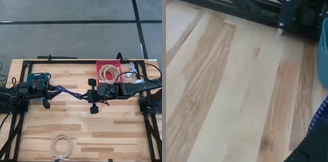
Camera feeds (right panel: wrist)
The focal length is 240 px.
**Question:** What is the distance between the camera and the spot at (205, 139)?
**Answer:** about 351 millimetres

**Question:** At what distance from the camera does the spot at (252, 106) appear?
**Answer:** about 395 millimetres

**Question:** Along the viewing direction, how far away is the spot at (285, 51)?
**Answer:** about 492 millimetres

**Question:** Need to know the nearer one: the spot at (211, 24) or the spot at (294, 114).
**Answer:** the spot at (294, 114)

**Question:** Figure out whether the spot at (311, 88) or the spot at (208, 34) is nearer the camera.
**Answer:** the spot at (311, 88)

